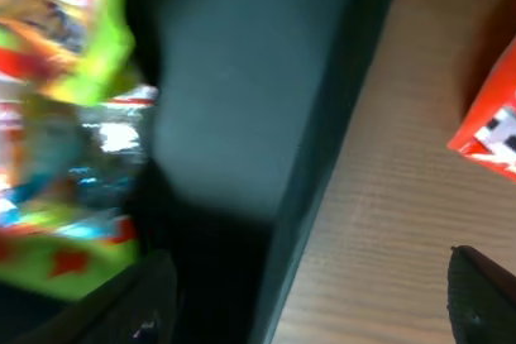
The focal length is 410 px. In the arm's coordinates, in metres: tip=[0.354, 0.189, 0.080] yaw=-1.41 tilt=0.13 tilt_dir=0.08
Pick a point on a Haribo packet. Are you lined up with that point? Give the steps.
Haribo packet: at (8, 94)
Where the gripper would land: (305, 151)
Error right in the picture ≈ -0.102 m
Error up in the picture ≈ 0.032 m
Picture right, in the arm's axes = (cos(yaw), sin(yaw)) = (cos(-1.41), sin(-1.41)) = (0.160, -0.987)
Picture up, in the arm's axes = (-sin(yaw), cos(yaw)) = (0.987, 0.160)
Move = error right × picture right + error up × picture up = -0.102 × (0.160, -0.987) + 0.032 × (0.987, 0.160) = (0.015, 0.106) m
New position = tip + move = (0.354, 0.189) + (0.015, 0.106) = (0.369, 0.295) m
Length of the move = √(0.015² + 0.106²) = 0.107 m
Lined up (within 0.02 m)? 0.107 ≥ 0.02, so no
